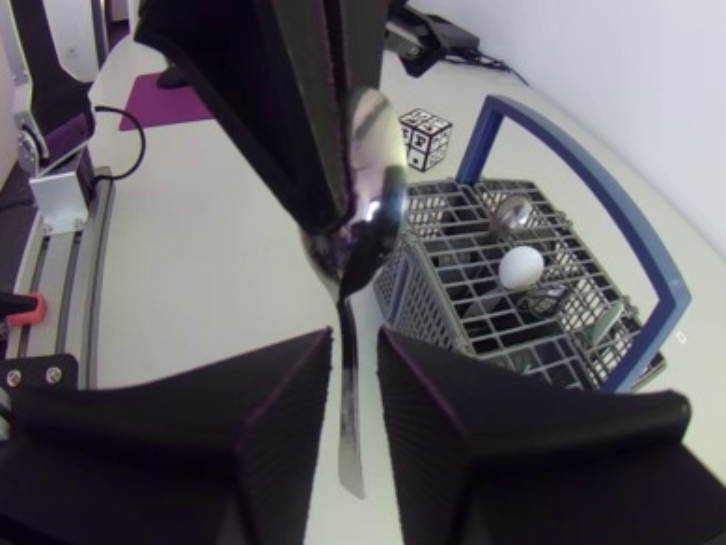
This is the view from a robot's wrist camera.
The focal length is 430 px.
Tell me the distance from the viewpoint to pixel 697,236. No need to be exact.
57 cm.
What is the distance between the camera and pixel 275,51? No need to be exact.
8 cm.
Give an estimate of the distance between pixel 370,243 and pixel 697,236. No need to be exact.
76 cm.
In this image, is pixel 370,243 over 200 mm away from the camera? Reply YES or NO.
NO.
